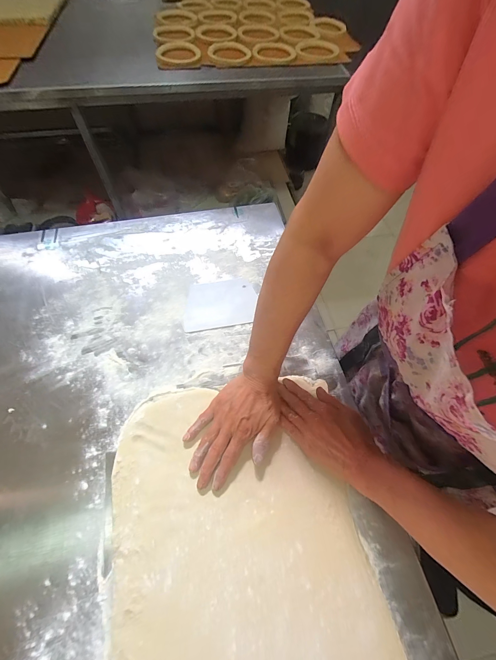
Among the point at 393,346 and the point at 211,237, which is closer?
the point at 393,346

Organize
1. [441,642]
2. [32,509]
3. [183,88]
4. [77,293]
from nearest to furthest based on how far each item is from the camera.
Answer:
1. [441,642]
2. [32,509]
3. [77,293]
4. [183,88]

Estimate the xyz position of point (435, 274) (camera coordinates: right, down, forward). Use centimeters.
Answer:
(12.8, -3.8, 18.8)

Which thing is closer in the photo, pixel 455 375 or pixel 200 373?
pixel 455 375

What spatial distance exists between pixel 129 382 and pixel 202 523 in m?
0.235

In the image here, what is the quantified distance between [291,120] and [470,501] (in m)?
2.239

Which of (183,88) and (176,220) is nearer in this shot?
(176,220)

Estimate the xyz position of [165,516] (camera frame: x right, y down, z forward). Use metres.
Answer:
(-0.108, 0.245, 0.359)

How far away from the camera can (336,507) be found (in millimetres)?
366

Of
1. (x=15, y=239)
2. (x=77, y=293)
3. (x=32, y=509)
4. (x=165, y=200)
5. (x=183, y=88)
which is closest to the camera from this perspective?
(x=32, y=509)

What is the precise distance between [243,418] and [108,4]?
2.253m

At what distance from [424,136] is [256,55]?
1293 millimetres

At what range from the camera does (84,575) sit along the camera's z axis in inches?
13.40

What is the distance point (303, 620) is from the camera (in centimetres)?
31.4

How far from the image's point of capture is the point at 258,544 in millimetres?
347

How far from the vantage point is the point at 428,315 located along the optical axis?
19.2cm

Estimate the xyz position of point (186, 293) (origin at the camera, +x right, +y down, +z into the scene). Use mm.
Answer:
(-118, -70, 531)

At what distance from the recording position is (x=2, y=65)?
1.059 metres

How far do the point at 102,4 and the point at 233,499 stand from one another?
7.662 feet

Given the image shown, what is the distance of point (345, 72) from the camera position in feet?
3.607

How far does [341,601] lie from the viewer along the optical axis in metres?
0.322

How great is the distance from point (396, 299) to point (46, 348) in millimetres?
541

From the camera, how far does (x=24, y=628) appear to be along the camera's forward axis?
0.318 m
